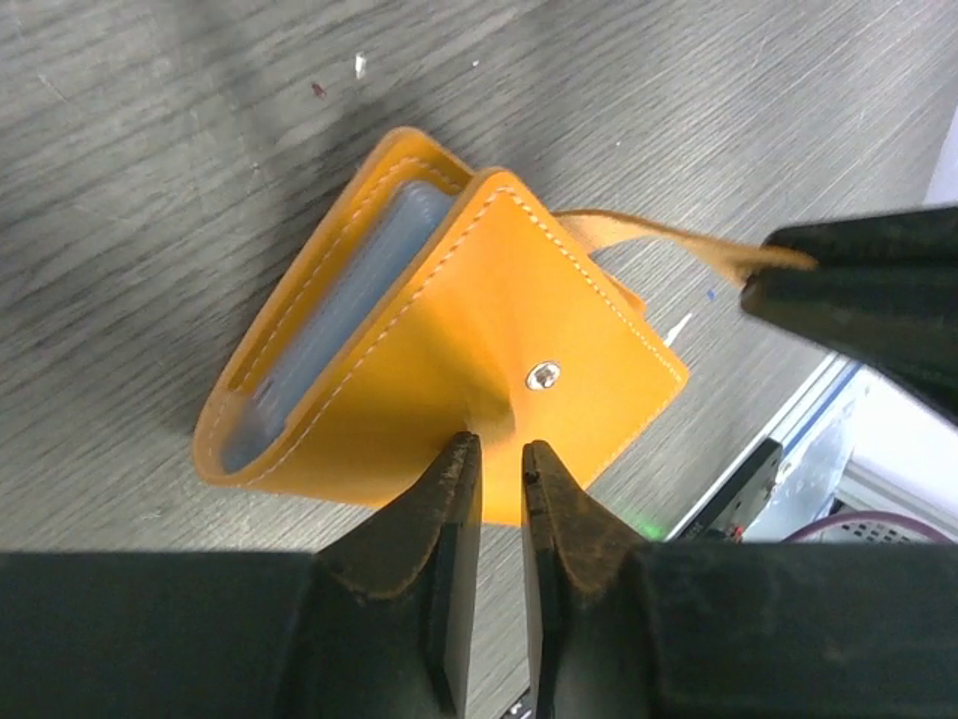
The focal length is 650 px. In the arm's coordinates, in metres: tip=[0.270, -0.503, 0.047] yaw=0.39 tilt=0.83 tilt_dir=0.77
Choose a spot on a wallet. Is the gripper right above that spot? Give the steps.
Wallet: pixel (448, 322)
Spot straight below the gripper: (430, 397)
Offset right in the picture ~ -0.016 m, after correcting for the viewing angle (in raw pixels, the point is right of the landing spot)
Offset up in the picture ~ 0.040 m
Picture right, in the arm's axes = (cos(yaw), sin(yaw)) = (cos(0.39), sin(0.39)) = (0.925, 0.380)
Picture up, in the arm's axes = (-sin(yaw), cos(yaw)) = (-0.380, 0.925)
Move = offset right * picture right + offset up * picture up = -0.016 * (0.925, 0.380) + 0.040 * (-0.380, 0.925) = (-0.030, 0.031) m
New position = tip + move = (0.270, -0.503) + (-0.030, 0.031) = (0.240, -0.472) m
Length of the move = sqrt((-0.030)**2 + 0.031**2) = 0.043 m
Lined up (within 0.02 m)? 0.043 >= 0.02, so no
